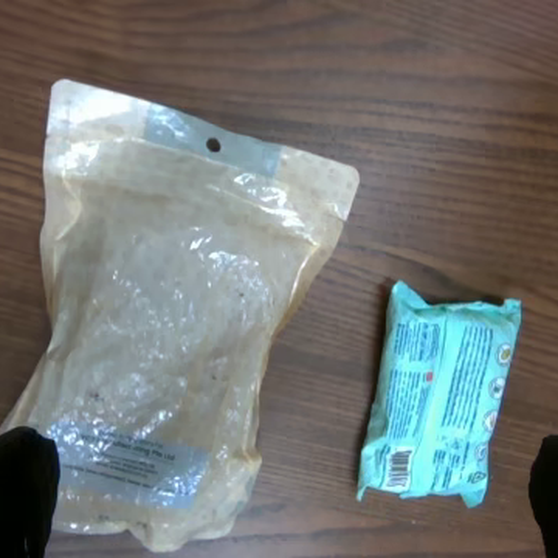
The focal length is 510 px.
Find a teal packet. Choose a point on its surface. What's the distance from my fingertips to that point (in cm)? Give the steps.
Where the fingertips would meet: at (282, 458), depth ≈ 9.5 cm
Teal packet: at (450, 340), depth ≈ 27.5 cm
Forward = object depth − fingertip depth = 27.5 − 9.5 = 18.0 cm
Right of the fingertips ≈ 9.0 cm
Down from the fingertips ≈ -0.1 cm
Total distance = √(forward² + right² + down²) = √(18.0² + 9.0² + (-0.1)²) = 20.1 cm
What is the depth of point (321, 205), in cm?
26.4
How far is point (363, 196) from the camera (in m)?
0.29
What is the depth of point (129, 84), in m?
0.27
